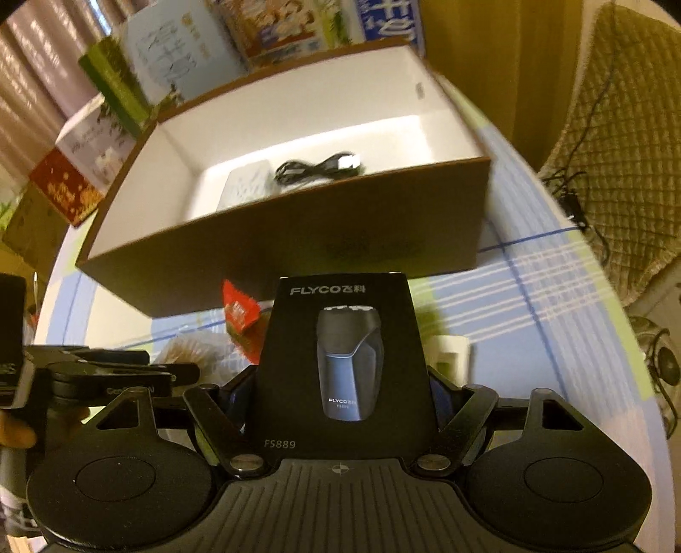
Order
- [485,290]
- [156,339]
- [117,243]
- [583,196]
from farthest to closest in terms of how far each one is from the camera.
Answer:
[583,196]
[156,339]
[117,243]
[485,290]

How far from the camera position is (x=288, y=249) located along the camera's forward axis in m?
0.219

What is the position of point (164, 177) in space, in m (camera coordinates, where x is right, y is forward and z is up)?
(-0.236, 0.356, 0.155)

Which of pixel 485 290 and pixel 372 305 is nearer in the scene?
pixel 372 305

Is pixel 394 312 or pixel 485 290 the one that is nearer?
pixel 394 312

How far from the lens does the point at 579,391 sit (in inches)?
7.24

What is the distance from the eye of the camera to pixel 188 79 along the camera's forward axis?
34.3cm

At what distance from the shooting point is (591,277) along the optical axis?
0.724 feet

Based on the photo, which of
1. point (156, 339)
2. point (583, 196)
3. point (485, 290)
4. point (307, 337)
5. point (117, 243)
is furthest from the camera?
point (583, 196)

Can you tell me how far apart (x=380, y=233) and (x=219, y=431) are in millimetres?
168

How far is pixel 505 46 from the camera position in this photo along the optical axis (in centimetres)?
45.3

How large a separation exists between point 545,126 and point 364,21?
62.0cm

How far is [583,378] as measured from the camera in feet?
0.614

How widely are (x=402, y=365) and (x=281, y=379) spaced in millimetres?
44

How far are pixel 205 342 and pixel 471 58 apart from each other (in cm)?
69.8

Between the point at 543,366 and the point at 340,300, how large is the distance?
0.579ft

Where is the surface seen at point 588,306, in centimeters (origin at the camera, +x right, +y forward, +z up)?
(21.0, 21.1, -1.1)

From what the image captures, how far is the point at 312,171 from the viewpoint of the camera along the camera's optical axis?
336mm

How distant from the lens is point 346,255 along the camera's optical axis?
0.749 ft

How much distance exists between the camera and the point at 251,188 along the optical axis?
330mm

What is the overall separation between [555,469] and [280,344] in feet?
0.334

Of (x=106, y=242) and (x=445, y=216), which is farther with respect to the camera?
(x=106, y=242)

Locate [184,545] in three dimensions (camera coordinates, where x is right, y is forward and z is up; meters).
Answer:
(-0.024, 0.032, -0.038)
